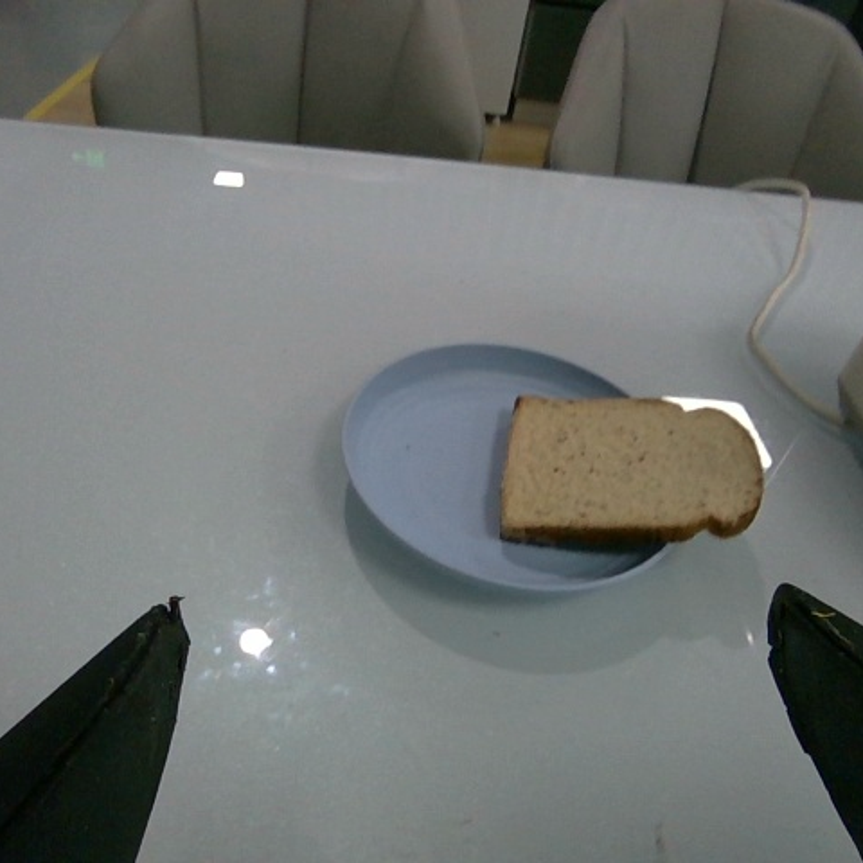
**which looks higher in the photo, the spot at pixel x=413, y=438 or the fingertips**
The spot at pixel x=413, y=438 is higher in the photo.

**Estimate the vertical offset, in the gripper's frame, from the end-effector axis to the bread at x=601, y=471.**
Move the gripper 138 mm down.

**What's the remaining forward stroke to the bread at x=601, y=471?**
About 249 mm, forward only.

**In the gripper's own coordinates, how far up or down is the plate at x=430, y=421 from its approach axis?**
The gripper should go 146 mm down.

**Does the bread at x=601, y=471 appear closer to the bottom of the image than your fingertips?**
No.

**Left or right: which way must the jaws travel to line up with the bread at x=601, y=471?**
Going by the photo, right.

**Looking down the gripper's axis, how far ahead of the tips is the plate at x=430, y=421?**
Close to 320 mm.

